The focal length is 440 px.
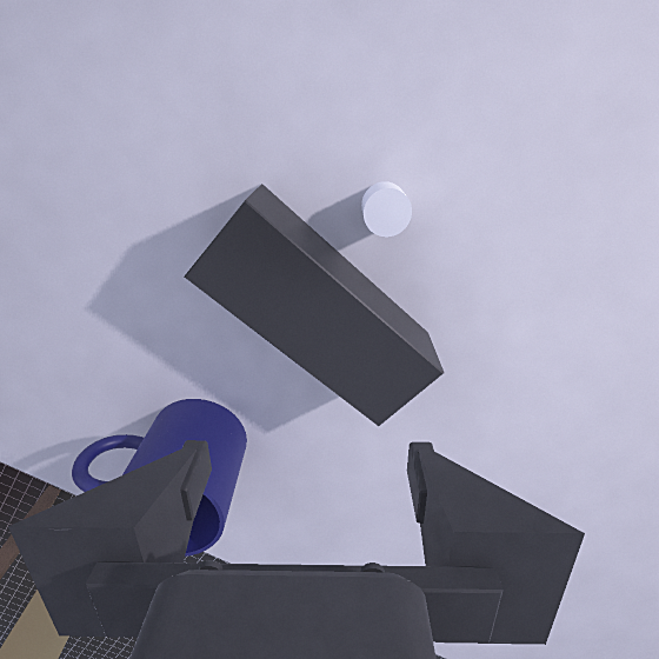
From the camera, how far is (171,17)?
9.03 inches

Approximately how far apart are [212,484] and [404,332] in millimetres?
155

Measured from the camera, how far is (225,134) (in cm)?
25.4

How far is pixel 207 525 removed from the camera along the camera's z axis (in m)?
0.314

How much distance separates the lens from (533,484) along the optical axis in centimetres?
37.1

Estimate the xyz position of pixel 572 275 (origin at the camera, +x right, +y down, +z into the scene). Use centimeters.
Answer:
(15.9, -3.5, 28.8)

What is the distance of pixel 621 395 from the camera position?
0.330m

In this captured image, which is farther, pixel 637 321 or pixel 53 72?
pixel 637 321

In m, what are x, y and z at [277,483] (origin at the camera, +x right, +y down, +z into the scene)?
(-0.045, 0.131, 0.376)

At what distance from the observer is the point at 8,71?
24.2 centimetres

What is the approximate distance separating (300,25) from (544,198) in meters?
0.169

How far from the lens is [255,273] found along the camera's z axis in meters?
0.234

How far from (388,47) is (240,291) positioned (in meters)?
0.152

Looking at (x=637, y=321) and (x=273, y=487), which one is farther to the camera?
(x=273, y=487)

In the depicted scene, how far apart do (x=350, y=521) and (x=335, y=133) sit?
319 mm

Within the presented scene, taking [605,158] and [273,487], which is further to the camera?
[273,487]

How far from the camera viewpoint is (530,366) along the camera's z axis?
1.049 feet
